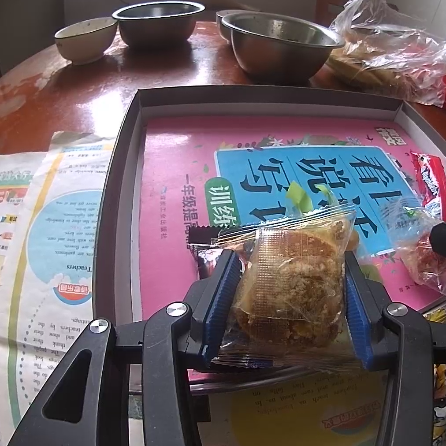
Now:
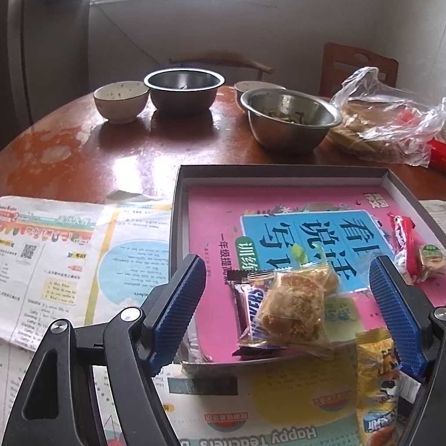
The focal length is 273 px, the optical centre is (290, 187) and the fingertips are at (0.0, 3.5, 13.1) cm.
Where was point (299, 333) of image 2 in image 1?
[302, 339]
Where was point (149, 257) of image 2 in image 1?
[89, 213]
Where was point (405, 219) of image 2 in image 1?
[434, 158]
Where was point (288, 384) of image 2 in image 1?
[287, 402]
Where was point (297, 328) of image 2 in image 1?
[298, 330]
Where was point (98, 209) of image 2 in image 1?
[40, 158]
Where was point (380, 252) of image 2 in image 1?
[405, 200]
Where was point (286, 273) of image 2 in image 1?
[278, 230]
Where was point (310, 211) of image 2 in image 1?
[309, 145]
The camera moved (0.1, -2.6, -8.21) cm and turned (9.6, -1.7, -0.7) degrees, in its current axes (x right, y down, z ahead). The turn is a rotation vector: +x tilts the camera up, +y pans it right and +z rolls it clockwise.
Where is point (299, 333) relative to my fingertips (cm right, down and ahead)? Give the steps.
Same point in image 1: (302, 339)
Lens distortion: too large to triangulate
Depth by eye ~ 16.3 cm
Right of the camera ~ 0.6 cm
Down from the camera ~ 9.8 cm
Offset = (right, down, depth) - fingertips = (0.6, 9.8, 16.3) - (0.0, 3.5, 13.1) = (0.6, 6.3, 3.2) cm
Between the fingers? no
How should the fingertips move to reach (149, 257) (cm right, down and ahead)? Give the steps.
Same point in image 1: (89, 213)
Lens distortion: too large to triangulate
Depth by eye ~ 23.3 cm
Right of the camera ~ -13.7 cm
Down from the camera ~ 6.8 cm
Offset = (right, down, depth) - fingertips = (-13.7, 6.8, 23.3) - (0.0, 3.5, 13.1) = (-13.7, 3.3, 10.2) cm
Between the fingers? no
